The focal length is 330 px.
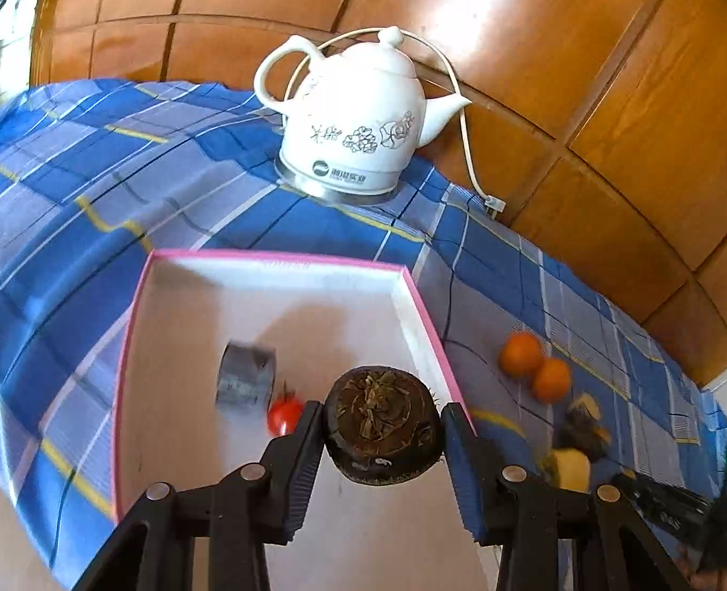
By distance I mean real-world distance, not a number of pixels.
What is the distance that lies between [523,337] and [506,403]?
0.063 meters

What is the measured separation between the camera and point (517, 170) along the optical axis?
0.445 m

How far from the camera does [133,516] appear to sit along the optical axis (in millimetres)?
51

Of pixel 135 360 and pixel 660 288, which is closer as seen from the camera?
pixel 135 360

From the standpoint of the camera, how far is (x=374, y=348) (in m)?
0.225

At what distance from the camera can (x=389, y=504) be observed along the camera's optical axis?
6.08 inches

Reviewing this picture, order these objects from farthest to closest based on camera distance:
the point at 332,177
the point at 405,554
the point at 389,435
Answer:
the point at 332,177
the point at 405,554
the point at 389,435

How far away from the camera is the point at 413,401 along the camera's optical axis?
0.109 m

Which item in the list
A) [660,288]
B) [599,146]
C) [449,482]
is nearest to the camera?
[449,482]

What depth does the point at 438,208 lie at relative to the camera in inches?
16.55

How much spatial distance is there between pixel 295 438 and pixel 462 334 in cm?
18.2

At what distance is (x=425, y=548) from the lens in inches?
5.51

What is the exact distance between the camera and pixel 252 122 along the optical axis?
0.401m

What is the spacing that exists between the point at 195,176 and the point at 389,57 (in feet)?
0.748

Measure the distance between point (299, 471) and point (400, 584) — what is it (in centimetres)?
12.0

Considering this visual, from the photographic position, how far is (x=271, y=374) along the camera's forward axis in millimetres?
151

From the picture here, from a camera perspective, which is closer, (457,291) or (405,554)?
(405,554)

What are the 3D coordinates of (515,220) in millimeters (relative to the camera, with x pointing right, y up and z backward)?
(251, 129, -494)

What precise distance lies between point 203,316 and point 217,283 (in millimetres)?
28

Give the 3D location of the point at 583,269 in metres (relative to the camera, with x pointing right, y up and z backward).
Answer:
(0.393, 0.054, -0.491)

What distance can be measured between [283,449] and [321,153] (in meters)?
0.294

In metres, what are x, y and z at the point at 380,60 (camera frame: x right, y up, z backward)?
(0.013, 0.237, -0.267)

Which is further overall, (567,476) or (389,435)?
(567,476)
